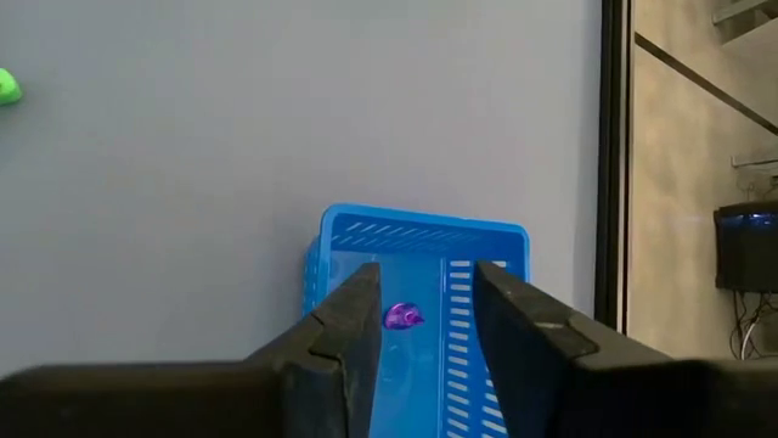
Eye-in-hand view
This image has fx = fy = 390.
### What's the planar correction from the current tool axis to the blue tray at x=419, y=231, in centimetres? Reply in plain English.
To line the gripper up with the blue tray at x=419, y=231 in its own frame, it should move 0.5 cm to the right and 2.0 cm down.

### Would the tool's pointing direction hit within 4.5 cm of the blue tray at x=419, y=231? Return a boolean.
true

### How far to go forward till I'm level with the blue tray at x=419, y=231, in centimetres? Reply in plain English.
The blue tray at x=419, y=231 lies ahead of the gripper tips, along the gripper axis, by 8.8 cm.

